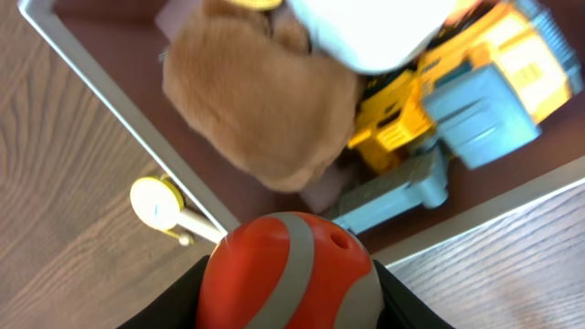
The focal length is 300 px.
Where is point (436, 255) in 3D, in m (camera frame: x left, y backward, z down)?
(-0.114, -0.239, 0.073)

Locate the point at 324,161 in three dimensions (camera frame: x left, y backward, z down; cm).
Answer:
(-1.5, -14.9, -0.2)

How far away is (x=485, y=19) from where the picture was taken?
0.13 meters

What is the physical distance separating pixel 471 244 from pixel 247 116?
0.20 metres

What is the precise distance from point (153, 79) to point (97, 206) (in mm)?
193

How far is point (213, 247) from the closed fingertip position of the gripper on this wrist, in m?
0.21

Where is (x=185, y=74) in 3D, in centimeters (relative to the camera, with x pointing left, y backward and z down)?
(5.0, -13.5, -4.1)

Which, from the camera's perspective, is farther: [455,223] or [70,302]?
[70,302]

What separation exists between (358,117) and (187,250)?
0.22 meters

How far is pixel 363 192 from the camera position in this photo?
0.526 feet

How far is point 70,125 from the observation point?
10.25 inches

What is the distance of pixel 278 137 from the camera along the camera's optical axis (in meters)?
0.14

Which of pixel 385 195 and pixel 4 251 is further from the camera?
pixel 4 251

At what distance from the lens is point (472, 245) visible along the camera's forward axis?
229mm

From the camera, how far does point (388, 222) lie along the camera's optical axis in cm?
15.9

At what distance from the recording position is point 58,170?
0.934ft

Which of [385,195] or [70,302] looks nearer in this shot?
[385,195]

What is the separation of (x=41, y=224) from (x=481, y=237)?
43.0 cm

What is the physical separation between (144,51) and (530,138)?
7.98 inches

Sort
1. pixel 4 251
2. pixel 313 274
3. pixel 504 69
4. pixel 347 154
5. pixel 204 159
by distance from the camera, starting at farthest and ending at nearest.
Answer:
pixel 4 251 > pixel 347 154 > pixel 204 159 > pixel 504 69 > pixel 313 274

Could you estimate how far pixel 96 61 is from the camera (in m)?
0.14

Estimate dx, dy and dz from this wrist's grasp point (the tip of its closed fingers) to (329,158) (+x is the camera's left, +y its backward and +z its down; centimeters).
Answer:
(-1.8, -5.5, -3.7)

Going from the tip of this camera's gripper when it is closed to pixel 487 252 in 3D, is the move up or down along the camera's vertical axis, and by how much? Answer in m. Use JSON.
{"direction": "down", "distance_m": 0.035}

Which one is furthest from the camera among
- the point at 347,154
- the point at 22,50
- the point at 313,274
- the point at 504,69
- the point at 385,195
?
the point at 22,50

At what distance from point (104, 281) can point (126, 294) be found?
0.095 feet

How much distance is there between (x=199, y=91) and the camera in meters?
0.13

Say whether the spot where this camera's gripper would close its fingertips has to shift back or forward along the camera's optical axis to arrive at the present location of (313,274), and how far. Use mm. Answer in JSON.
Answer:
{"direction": "back", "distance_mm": 25}
